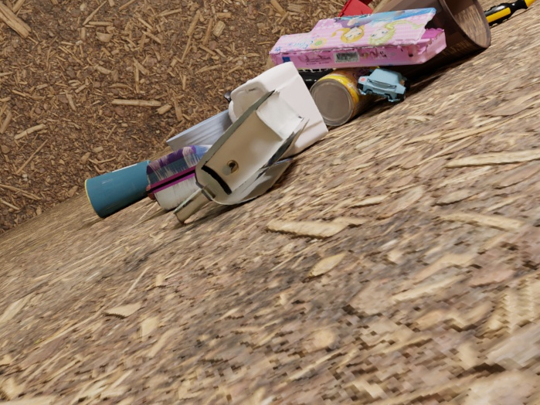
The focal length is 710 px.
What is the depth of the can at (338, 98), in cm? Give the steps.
Edge pixels: (312, 97), (367, 71)
True span ≈ 8.3 cm
Span in pixels = √((367 - 312)² + (97 - 71)²) = 61 px
Distance from the camera = focal length × true span / span in pixels = 710 × 8.3 / 61 = 96.6 cm
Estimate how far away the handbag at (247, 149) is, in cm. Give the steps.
Edge pixels: (292, 111), (180, 222)
True span ≈ 17.3 cm
Span in pixels = √((292 - 180)² + (222 - 111)²) = 158 px
Distance from the camera = focal length × true span / span in pixels = 710 × 17.3 / 158 = 77.7 cm
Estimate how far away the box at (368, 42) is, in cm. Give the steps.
Edge pixels: (269, 52), (445, 36)
True span ≈ 23.3 cm
Span in pixels = √((445 - 269)² + (52 - 36)²) = 177 px
Distance from the camera = focal length × true span / span in pixels = 710 × 23.3 / 177 = 93.5 cm
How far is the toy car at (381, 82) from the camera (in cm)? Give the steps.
Edge pixels: (358, 78), (406, 91)
True span ≈ 6.2 cm
Span in pixels = √((406 - 358)² + (91 - 78)²) = 50 px
Distance from the camera = focal length × true span / span in pixels = 710 × 6.2 / 50 = 88.0 cm
